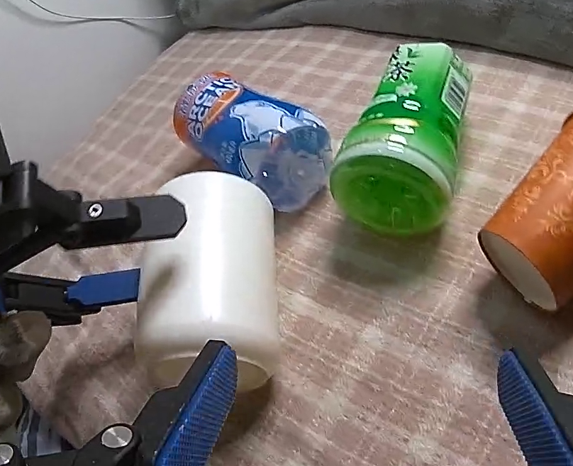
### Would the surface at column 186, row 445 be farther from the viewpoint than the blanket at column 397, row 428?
No.

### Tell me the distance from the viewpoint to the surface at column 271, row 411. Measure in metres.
Approximately 0.207 m.

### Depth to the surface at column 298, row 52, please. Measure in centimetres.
It's 40.4 cm away.

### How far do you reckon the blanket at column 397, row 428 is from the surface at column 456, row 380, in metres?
It comes to 0.035 m.

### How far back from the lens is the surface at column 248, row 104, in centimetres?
It's about 26.1 cm away.

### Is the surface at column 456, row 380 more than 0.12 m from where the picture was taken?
Yes.

